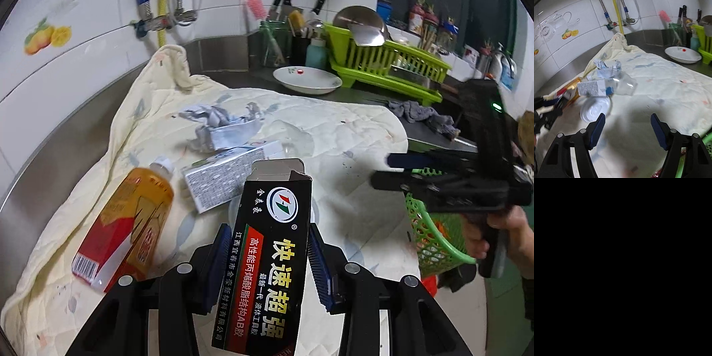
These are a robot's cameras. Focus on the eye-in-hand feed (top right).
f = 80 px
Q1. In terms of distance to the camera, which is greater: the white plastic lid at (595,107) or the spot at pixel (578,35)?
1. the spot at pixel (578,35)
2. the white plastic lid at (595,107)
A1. 1

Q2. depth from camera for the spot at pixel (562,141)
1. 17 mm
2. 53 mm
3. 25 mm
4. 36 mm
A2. 2

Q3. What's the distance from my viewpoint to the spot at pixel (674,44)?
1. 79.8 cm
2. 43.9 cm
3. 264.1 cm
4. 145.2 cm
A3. 2

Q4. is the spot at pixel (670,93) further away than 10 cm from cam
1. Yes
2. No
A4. 1

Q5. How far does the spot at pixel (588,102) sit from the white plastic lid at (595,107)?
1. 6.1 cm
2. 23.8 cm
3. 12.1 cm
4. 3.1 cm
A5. 4

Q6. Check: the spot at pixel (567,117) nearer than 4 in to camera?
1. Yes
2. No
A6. 2

